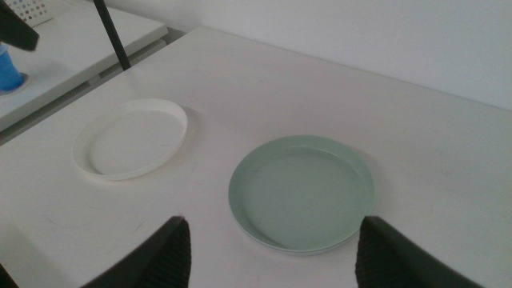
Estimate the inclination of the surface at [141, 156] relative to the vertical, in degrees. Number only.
89

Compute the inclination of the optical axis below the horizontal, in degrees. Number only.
44

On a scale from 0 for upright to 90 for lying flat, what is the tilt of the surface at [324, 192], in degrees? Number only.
90

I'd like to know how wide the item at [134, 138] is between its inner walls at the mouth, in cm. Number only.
18

